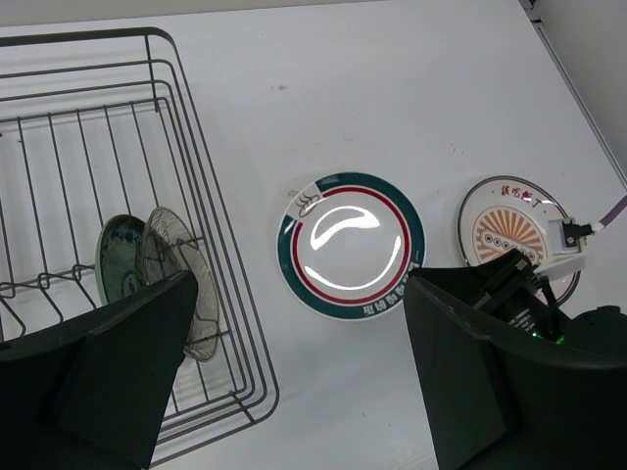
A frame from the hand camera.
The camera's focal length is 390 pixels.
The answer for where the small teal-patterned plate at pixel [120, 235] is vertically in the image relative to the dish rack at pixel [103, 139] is down.
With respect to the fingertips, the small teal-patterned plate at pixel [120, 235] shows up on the left side of the frame.
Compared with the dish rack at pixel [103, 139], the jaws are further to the right in the image.
